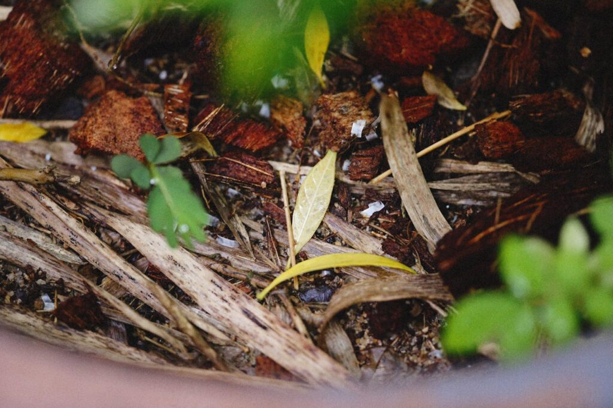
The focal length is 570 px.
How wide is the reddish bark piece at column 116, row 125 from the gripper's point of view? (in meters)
Somewhere near 0.028 meters.
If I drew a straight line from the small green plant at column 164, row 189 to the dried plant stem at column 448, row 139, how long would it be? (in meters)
They're about 0.126 meters apart.
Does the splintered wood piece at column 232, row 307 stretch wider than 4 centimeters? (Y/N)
N
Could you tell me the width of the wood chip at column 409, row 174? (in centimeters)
1.2 centimeters
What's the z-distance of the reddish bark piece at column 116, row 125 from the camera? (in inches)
The reddish bark piece at column 116, row 125 sits about 10.1 inches away.
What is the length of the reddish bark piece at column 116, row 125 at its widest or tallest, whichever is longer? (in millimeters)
I'd guess 40 millimeters.
